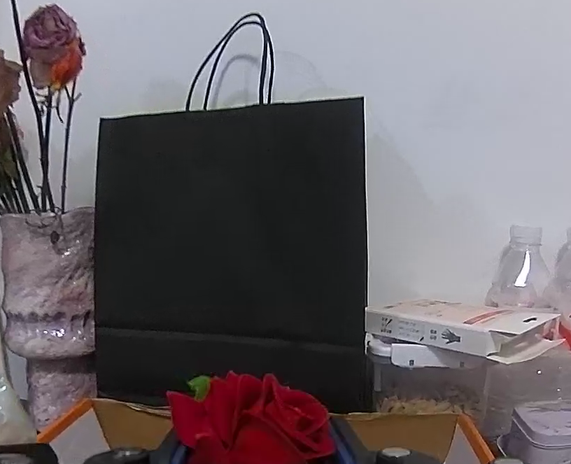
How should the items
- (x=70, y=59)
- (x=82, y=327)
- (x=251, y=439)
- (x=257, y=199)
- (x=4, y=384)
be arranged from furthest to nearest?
1. (x=82, y=327)
2. (x=257, y=199)
3. (x=70, y=59)
4. (x=4, y=384)
5. (x=251, y=439)

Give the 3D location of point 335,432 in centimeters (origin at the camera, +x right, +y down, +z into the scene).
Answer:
(1.2, 4.8, 11.8)

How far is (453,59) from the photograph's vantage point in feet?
1.661

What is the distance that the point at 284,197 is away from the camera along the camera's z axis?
431 millimetres

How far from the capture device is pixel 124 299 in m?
0.465

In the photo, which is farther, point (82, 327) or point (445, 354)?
point (82, 327)

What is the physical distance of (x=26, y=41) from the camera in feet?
1.272

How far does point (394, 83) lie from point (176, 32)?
0.251m

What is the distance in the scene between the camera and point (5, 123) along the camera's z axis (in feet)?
1.406

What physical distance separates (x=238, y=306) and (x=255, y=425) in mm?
331

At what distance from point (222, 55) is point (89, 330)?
32.7 centimetres

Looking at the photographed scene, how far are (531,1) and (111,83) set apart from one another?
486 mm

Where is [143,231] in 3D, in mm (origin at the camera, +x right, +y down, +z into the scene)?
(-128, -2, 461)

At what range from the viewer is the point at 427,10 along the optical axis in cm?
50.9

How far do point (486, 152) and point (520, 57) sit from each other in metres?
0.114

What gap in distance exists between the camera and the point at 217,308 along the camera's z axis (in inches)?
17.62

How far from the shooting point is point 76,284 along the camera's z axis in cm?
48.3

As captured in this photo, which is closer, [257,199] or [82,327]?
[257,199]

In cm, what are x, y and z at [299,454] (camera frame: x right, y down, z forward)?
(0.3, 4.9, 10.8)

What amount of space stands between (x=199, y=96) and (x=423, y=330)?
1.130 feet

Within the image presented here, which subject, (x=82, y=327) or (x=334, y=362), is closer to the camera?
(x=334, y=362)

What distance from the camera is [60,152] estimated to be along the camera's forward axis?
59.2 cm

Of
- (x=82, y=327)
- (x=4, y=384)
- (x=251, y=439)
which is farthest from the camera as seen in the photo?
(x=82, y=327)
